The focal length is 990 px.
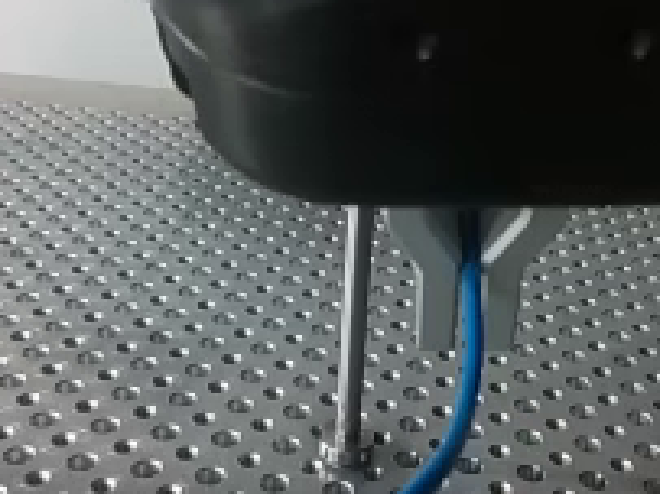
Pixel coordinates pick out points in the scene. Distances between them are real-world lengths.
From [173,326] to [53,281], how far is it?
0.068 m

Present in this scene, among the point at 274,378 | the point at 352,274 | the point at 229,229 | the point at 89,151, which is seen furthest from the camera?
the point at 89,151

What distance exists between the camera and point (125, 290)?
1.371 ft

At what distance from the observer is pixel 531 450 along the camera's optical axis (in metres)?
0.324

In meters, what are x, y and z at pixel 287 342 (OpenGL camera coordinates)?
(-0.016, -0.037, -0.385)

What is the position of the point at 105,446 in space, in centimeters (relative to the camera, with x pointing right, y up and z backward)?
(-7.1, -6.4, -31.7)

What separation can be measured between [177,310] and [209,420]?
0.256ft

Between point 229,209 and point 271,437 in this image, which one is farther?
point 229,209

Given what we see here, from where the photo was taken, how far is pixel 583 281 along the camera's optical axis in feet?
1.469

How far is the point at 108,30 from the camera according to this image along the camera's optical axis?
1.157 meters

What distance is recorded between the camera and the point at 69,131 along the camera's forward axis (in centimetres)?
60.6

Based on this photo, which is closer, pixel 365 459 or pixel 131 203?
pixel 365 459

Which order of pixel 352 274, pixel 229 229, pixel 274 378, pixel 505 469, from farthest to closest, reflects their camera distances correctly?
pixel 229 229
pixel 274 378
pixel 505 469
pixel 352 274

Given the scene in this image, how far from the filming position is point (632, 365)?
0.382 m

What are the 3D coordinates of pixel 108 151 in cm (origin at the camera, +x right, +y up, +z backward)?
(-12.6, 5.4, -57.7)

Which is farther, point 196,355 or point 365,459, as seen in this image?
point 196,355

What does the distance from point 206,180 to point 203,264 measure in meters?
0.108

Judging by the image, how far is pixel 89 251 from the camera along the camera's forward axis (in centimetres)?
45.3

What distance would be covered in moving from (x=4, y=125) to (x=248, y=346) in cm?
30.0

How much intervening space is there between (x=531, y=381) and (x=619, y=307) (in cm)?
8.1

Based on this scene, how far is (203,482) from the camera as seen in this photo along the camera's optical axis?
30.9 cm

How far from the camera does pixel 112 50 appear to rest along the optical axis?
3.824 feet

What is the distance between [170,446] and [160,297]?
0.353 feet
